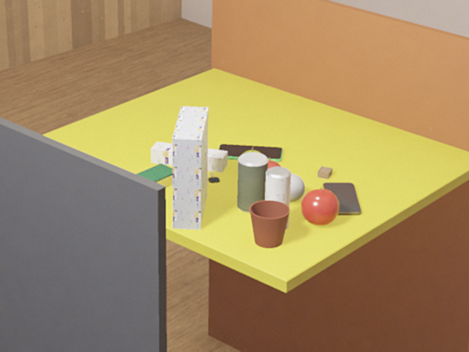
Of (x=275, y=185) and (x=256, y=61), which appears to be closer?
(x=275, y=185)

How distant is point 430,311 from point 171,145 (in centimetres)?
87.4

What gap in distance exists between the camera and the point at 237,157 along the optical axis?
290.6 cm

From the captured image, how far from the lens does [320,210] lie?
2569 millimetres

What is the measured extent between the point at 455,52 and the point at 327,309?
93.0cm

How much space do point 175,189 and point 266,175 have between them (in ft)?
0.638

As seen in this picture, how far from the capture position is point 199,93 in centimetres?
329.1

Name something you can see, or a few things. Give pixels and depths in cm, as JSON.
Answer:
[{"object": "block", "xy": [325, 172], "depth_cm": 281.9}, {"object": "cup", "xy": [269, 222], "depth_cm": 247.9}]

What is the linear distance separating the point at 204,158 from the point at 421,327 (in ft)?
3.257

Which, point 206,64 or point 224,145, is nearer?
point 224,145

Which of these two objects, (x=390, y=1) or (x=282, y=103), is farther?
(x=390, y=1)

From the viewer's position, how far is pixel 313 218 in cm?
258.2

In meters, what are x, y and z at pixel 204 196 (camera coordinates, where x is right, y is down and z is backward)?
(-0.066, 0.046, -2.664)

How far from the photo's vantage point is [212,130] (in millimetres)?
3068

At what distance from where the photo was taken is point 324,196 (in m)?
2.580

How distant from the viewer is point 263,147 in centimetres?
295.7

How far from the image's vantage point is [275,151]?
9.643ft

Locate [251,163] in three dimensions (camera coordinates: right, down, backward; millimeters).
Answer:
(37, -26, -2606)
